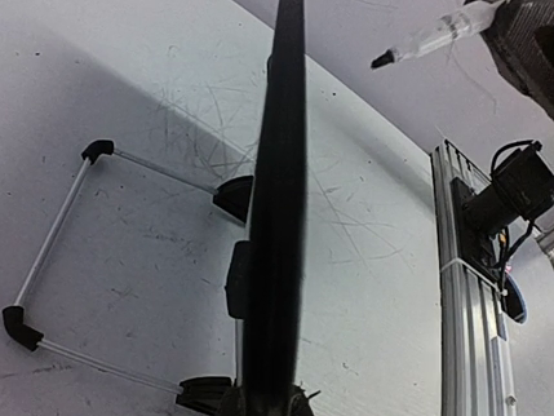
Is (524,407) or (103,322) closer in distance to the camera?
(103,322)

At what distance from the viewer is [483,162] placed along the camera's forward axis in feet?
2.39

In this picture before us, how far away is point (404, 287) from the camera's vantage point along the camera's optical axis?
427mm

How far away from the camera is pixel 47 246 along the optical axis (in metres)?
0.23

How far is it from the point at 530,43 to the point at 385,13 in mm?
556

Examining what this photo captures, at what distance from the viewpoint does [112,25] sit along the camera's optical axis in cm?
41.4

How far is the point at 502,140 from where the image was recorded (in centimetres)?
69.4

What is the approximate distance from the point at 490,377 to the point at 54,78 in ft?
1.62

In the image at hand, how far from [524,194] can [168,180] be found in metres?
0.43

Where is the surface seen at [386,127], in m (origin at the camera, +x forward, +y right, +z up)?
(0.675, 0.175, 0.127)

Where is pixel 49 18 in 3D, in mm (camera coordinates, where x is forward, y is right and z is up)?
(360, -221, 181)

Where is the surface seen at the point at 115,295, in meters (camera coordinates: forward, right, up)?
(0.246, -0.095, -0.053)

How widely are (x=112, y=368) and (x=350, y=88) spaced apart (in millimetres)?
607

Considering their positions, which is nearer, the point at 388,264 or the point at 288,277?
the point at 288,277

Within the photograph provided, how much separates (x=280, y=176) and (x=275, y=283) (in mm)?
15

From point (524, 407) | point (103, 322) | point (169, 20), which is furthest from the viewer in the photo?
point (169, 20)

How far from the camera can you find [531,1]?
0.391 feet

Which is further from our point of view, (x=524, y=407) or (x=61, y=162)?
(x=524, y=407)

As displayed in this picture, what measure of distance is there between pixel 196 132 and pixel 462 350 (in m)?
0.33

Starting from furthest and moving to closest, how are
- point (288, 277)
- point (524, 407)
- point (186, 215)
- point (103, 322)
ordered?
point (524, 407), point (186, 215), point (103, 322), point (288, 277)

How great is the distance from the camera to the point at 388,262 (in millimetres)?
435

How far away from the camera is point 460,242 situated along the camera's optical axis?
0.53 metres

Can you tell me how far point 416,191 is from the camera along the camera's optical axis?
0.59 metres
